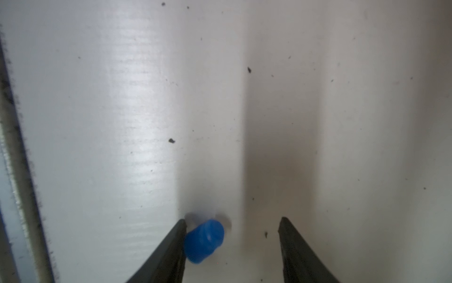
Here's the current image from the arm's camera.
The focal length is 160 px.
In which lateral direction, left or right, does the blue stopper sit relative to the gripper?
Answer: left
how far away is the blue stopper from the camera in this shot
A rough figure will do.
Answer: 9 centimeters
